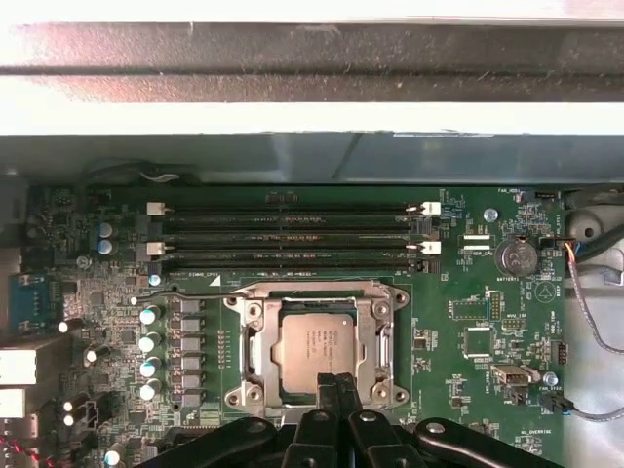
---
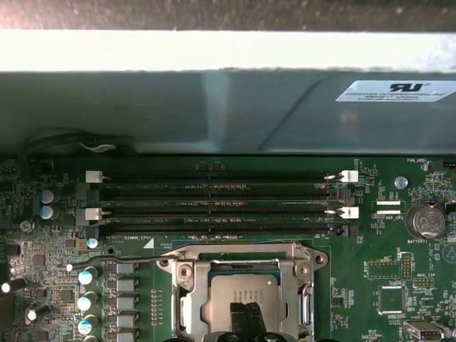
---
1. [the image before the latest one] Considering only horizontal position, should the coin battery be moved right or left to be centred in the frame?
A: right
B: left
B
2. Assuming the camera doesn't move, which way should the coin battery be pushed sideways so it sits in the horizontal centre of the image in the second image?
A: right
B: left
B
